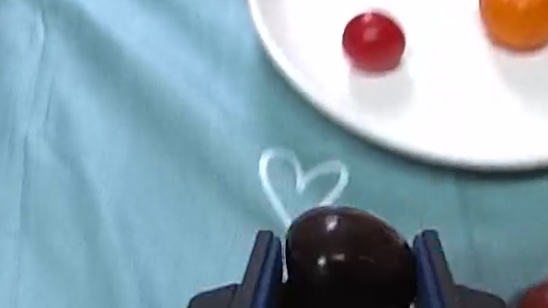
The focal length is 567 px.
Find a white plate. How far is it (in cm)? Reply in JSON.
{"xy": [529, 126], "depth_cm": 27.0}
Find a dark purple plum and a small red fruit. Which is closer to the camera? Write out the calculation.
Dark purple plum: pixel (346, 289), depth ≈ 10.8 cm
Small red fruit: pixel (374, 40), depth ≈ 27.5 cm
Depths: 10.8 < 27.5
Closer to the camera: dark purple plum
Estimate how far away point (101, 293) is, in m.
0.242
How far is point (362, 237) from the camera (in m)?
0.114
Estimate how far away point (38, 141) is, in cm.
29.0
